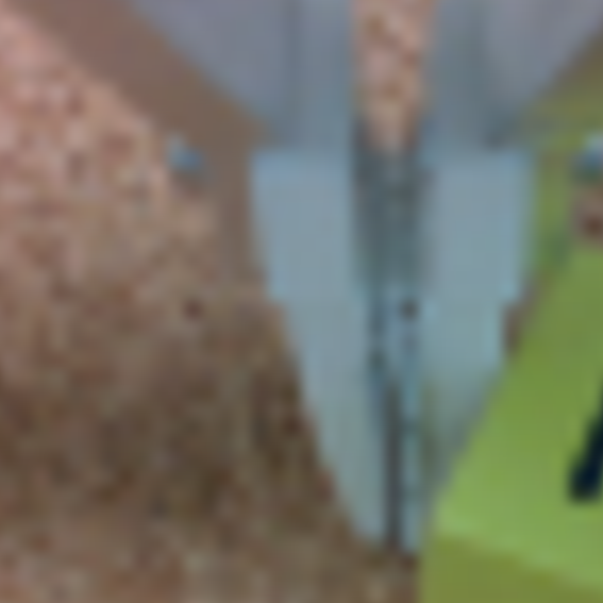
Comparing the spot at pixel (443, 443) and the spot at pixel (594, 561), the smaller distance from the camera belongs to the spot at pixel (594, 561).
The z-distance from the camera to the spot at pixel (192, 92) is 13.9 cm.
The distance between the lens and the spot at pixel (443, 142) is 14.7 cm.
